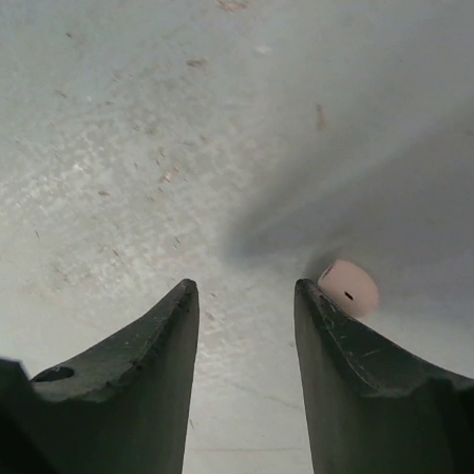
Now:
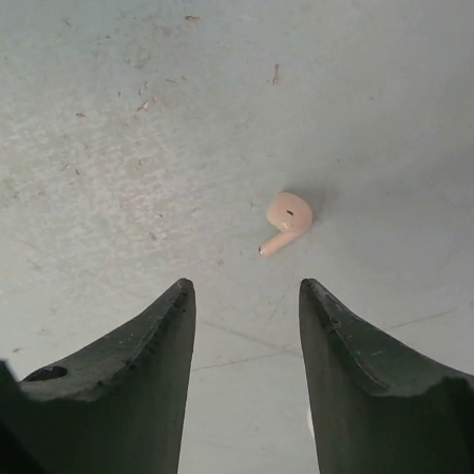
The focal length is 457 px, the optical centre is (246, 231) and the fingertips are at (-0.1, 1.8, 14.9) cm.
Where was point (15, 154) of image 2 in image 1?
[53, 238]
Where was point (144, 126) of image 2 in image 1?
[171, 199]
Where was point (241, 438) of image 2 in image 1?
out of view
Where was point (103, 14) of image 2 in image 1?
[96, 77]
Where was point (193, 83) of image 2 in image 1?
[216, 144]
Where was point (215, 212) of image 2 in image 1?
[275, 290]
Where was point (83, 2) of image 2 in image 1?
[73, 68]
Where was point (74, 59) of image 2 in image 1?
[80, 134]
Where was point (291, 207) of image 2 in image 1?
[350, 288]
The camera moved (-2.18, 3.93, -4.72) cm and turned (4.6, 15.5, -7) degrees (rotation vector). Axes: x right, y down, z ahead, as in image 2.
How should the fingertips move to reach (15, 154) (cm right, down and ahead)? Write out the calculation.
Same point in image 1: (53, 238)
Lens distortion: small
With the camera's turn undone = (53, 238) rotated by (-4.6, -15.5, 7) degrees = (-118, 243)
Parallax in x = -118 - 15 = -133 px
Pixels from centre = -118 - 246 = -364 px
Depth = (focal length * move right - pixels from centre * move ahead) / parallax = (457 * (-2.18) - (-364) * (-4.72)) / (-133) = (-996.26 - 1718.08) / (-133) = -2714.34 / (-133) = 20.4 cm
Right of the camera = (x - centre x) * depth / focal length = (15 - 246) * 20.4 / 457 = -10.3 cm
Down from the camera = (y - centre y) * depth / focal length = (154 - 231) * 20.4 / 457 = -3.4 cm
Offset = (right, down, depth) - fingertips = (-10.3, -3.4, 20.4) - (-0.1, 1.8, 14.9) = (-10.2, -5.2, 5.5) cm
If I closed now, would that point be between the fingertips? no
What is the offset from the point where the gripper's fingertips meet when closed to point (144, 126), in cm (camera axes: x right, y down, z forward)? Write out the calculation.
Same point in image 1: (171, 199)
Lens distortion: small
With the camera's turn undone = (171, 199) rotated by (-4.6, -15.5, 7) degrees = (38, 217)
Parallax in x = 38 - 144 = -106 px
Pixels from centre = 38 - 246 = -208 px
Depth = (focal length * move right - pixels from centre * move ahead) / parallax = (457 * (-2.18) - (-208) * (-4.72)) / (-106) = (-996.26 - 981.76) / (-106) = -1978.02 / (-106) = 18.7 cm
Right of the camera = (x - centre x) * depth / focal length = (144 - 246) * 18.7 / 457 = -4.2 cm
Down from the camera = (y - centre y) * depth / focal length = (126 - 231) * 18.7 / 457 = -4.3 cm
Offset = (right, down, depth) - fingertips = (-4.2, -4.3, 18.7) - (-0.1, 1.8, 14.9) = (-4.1, -6.1, 3.8) cm
If I closed now, would that point be between the fingertips? no
